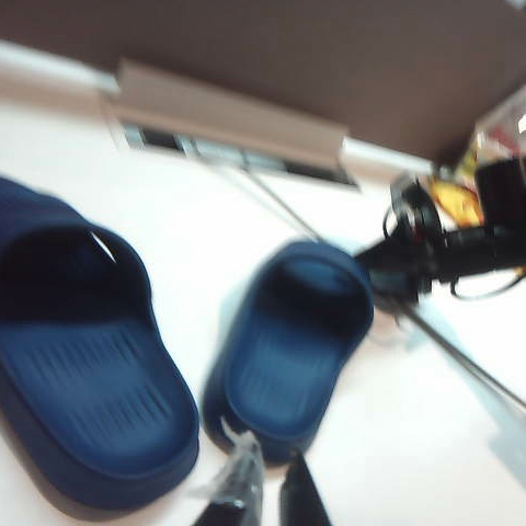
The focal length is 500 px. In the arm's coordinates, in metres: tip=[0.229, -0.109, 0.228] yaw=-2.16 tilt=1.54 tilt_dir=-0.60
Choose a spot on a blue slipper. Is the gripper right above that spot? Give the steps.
Blue slipper: pixel (63, 340)
Going straight down, the gripper lands: below the image
Error right in the image ~ -0.089 m
Error up in the image ~ 0.174 m
Image right, in the arm's axes = (cos(yaw), sin(yaw)) = (cos(-2.16), sin(-2.16)) = (-0.556, -0.831)
Image up, in the arm's axes = (-sin(yaw), cos(yaw)) = (0.831, -0.556)
Move = error right * image right + error up * image up = -0.089 * (-0.556, -0.831) + 0.174 * (0.831, -0.556) = (0.194, -0.023) m
Goal = tip + move = (0.229, -0.109) + (0.194, -0.023) = (0.423, -0.132) m
Distance to move = sqrt(0.194**2 + (-0.023)**2) = 0.195 m
Lined up (within 0.02 m)? 0.195 >= 0.02, so no
